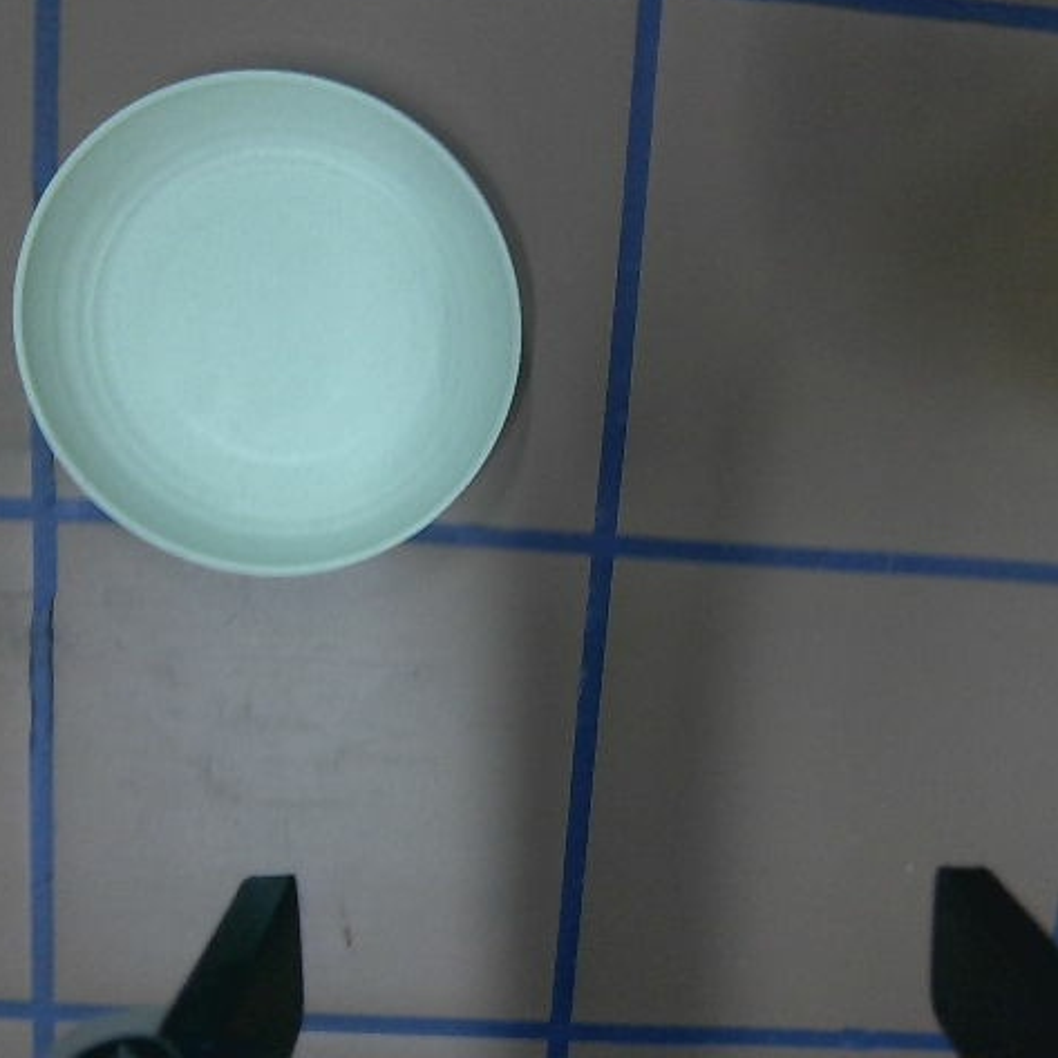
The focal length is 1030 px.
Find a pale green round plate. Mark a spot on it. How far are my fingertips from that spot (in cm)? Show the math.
Where the fingertips would meet: at (609, 896), depth ~ 16.0 cm
Pale green round plate: at (267, 287), depth ~ 43.4 cm
Forward = object depth - fingertip depth = 43.4 - 16.0 = 27.4 cm
Right of the fingertips ~ -12.3 cm
Down from the fingertips ~ -15.6 cm
Straight-line distance = sqrt(forward**2 + right**2 + down**2) = sqrt(27.4**2 + (-12.3)**2 + (-15.6)**2) = 33.8 cm
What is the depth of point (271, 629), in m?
0.46
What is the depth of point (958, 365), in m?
0.46
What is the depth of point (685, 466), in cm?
45.8
